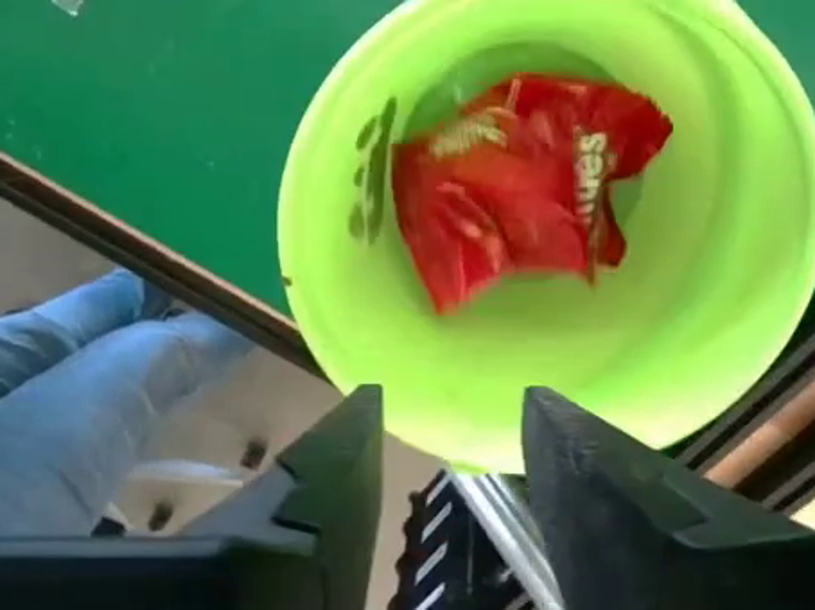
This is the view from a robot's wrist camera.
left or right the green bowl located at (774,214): right
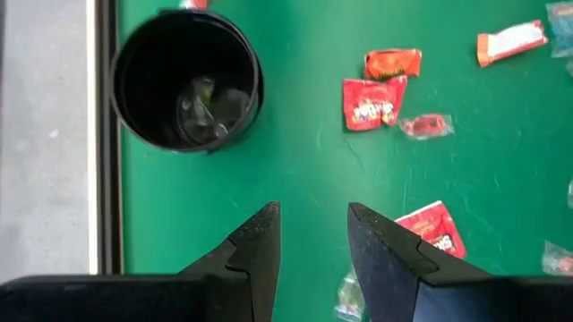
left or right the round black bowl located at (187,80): left
